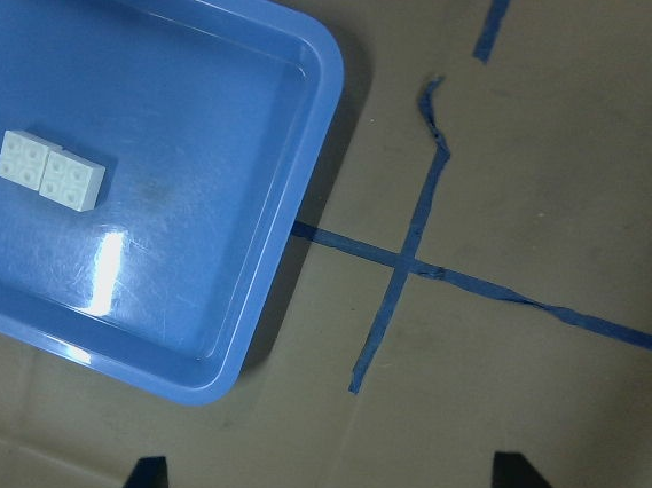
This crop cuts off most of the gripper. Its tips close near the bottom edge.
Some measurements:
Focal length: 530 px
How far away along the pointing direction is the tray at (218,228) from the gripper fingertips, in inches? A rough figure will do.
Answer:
Approx. 9 in.
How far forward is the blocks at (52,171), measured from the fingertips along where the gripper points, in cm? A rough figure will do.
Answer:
21 cm forward.
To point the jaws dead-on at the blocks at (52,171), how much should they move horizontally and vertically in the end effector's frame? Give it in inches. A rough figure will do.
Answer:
Go 7 in to the left and 4 in up.
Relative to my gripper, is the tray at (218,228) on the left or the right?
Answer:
Confirmed: left.
